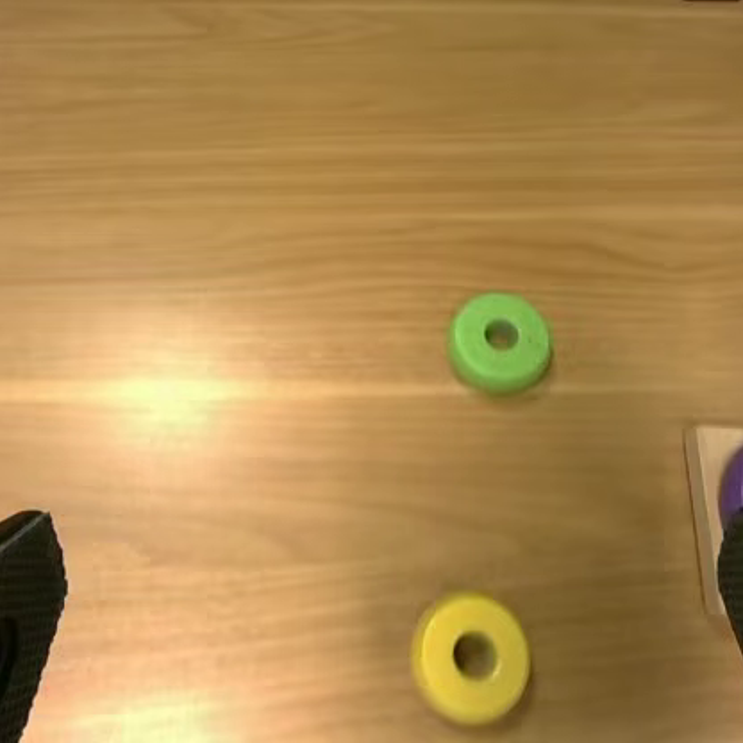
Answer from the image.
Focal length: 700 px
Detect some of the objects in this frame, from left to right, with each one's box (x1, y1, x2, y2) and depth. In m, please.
yellow ring: [411, 593, 530, 725]; 0.272 m
green ring: [448, 293, 552, 395]; 0.340 m

